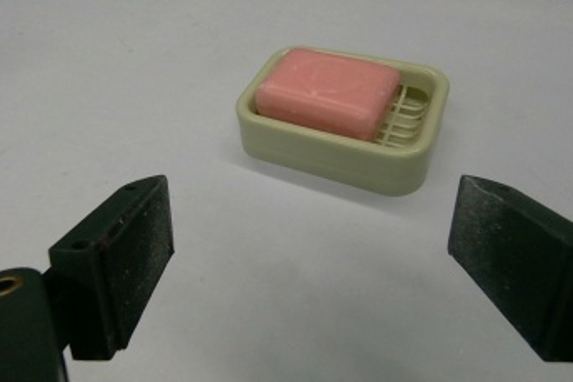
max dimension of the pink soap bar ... 76 millimetres.
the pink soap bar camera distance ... 211 millimetres.
